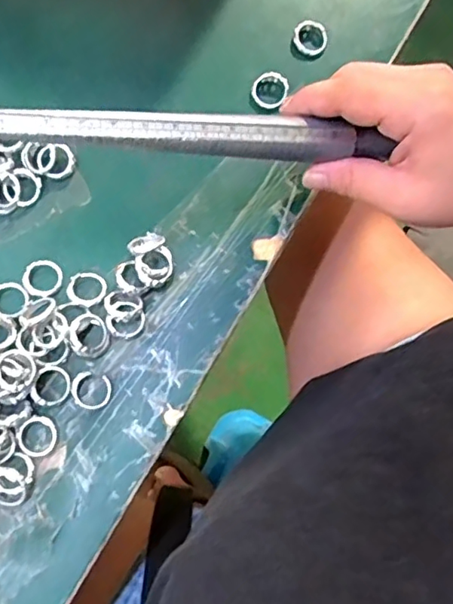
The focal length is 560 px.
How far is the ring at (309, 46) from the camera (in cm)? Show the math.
Opposite edges: (309, 19), (309, 57)
Physical size ≈ 2.4 cm
Apparent size = 57 - 19 = 38 px
Distance = focal length · physical size / apparent size = 560 · 2.4 / 38 = 35.4 cm
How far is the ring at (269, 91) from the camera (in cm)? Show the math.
Opposite edges: (269, 71), (269, 111)
Physical size ≈ 2.5 cm
Apparent size = 111 - 71 = 40 px
Distance = focal length · physical size / apparent size = 560 · 2.5 / 40 = 35.0 cm
